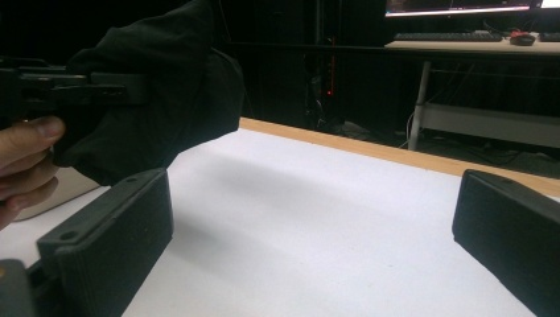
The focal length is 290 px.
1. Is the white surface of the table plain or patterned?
Plain, with no pattern
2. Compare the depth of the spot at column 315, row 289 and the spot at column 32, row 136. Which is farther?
Of the spot at column 315, row 289 and the spot at column 32, row 136, the camera is farther from the spot at column 315, row 289.
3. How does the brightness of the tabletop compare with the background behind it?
The tabletop is brightly lit, while the background behind it is mostly very dark.
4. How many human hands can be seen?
One
